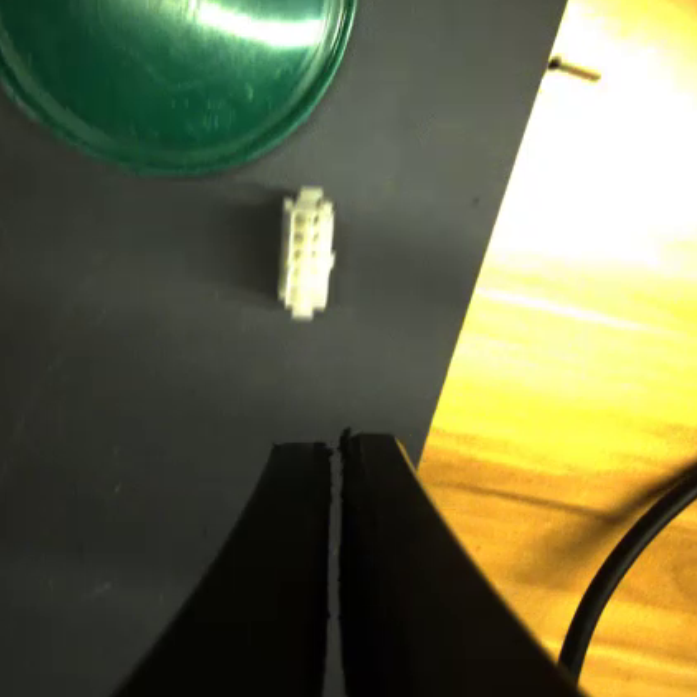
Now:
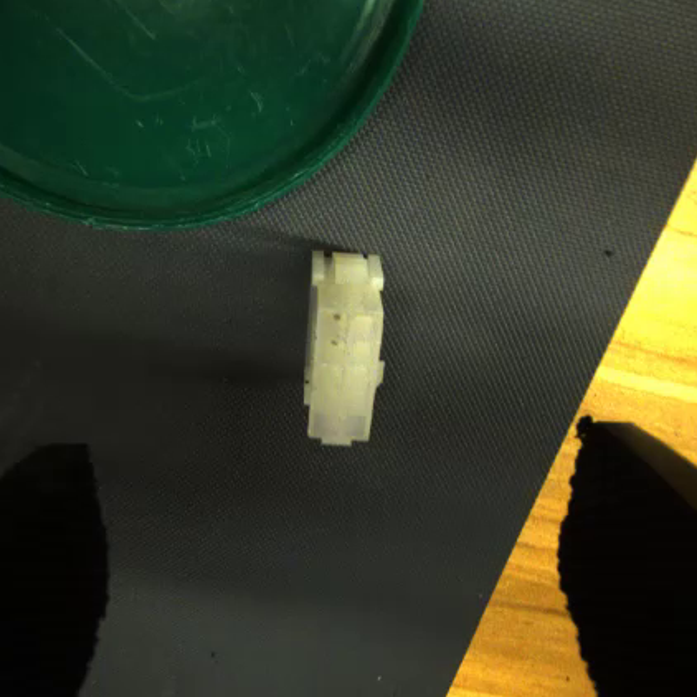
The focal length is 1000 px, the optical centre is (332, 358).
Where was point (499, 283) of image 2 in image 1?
[405, 220]
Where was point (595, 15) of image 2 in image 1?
[456, 43]
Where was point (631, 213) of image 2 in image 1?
[487, 172]
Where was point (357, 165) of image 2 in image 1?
[311, 138]
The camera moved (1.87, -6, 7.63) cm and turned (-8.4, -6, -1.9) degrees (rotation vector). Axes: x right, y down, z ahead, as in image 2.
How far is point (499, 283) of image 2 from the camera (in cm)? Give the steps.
Same point in image 1: (405, 220)
Lens distortion: small
With the camera's turn undone = (405, 220) rotated by (8.4, 6, 1.9) degrees = (523, 68)
Shift in y = 68 - 283 = -215 px
Pixels from centre = 68 - 358 = -290 px
Depth = (focal length * move down - pixels from centre * move ahead) / shift = (1000 * (-6) - (-290) * 7.63) / (-215) = (-6000 - (-2212.7)) / (-215) = -3787.3 / (-215) = 17.6 cm
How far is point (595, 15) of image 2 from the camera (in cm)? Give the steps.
Same point in image 1: (456, 43)
Lens distortion: small
With the camera's turn undone = (456, 43) rotated by (8.4, 6, 1.9) degrees = (589, -129)
Shift in y = -129 - 15 = -144 px
Pixels from centre = -129 - 358 = -487 px
Depth = (focal length * move down - pixels from centre * move ahead) / shift = (1000 * (-6) - (-487) * 7.63) / (-144) = (-6000 - (-3715.81)) / (-144) = -2284.19 / (-144) = 15.9 cm
